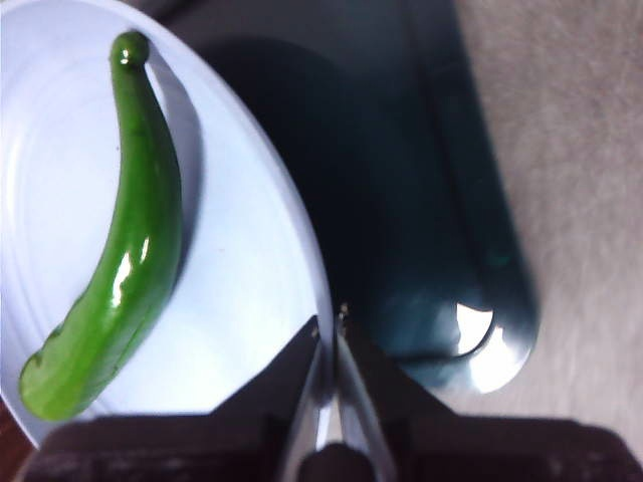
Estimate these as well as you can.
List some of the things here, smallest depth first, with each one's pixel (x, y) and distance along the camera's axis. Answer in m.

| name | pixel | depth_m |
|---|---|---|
| dark green tray | [373, 111] | 0.147 |
| green pepper | [134, 278] | 0.156 |

